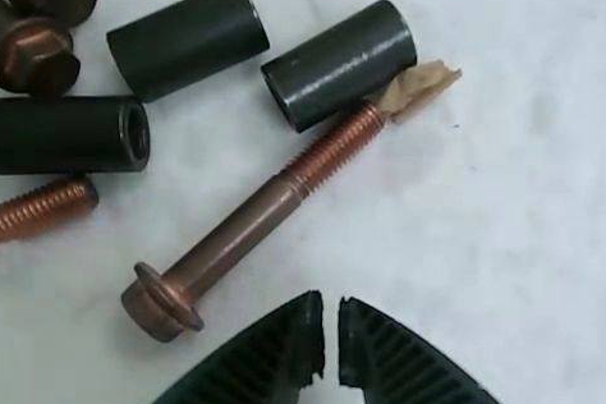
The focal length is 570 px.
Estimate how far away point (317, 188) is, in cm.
14.4
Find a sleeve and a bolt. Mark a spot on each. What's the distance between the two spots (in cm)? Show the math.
Sleeve: pixel (338, 62), depth ≈ 13.6 cm
Bolt: pixel (253, 223), depth ≈ 13.7 cm
Gap across the image ≈ 4.3 cm
Depth gap = 13.7 − 13.6 = 0.1 cm
Distance = √(gap across the image² + depth gap²) = √(4.3² + 0.1²) = 4.3 cm
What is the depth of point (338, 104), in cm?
13.9
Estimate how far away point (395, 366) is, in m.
0.109
